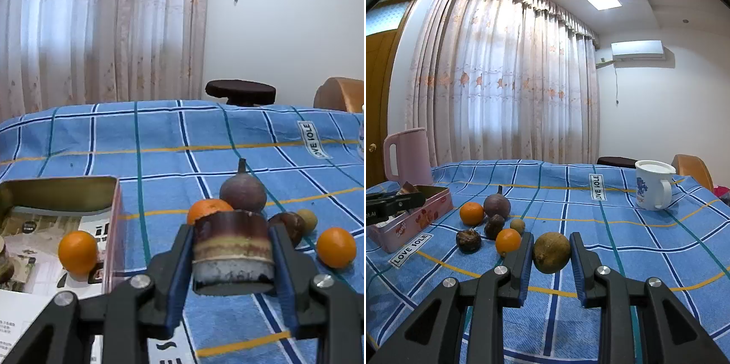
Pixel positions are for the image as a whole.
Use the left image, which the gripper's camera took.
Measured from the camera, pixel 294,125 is 17.3 in away.
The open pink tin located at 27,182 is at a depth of 9.9 in.
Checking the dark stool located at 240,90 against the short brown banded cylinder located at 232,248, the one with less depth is the short brown banded cylinder.
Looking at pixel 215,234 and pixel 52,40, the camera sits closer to pixel 215,234.
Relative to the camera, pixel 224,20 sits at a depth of 86.7 in.
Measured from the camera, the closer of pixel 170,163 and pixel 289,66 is pixel 170,163.
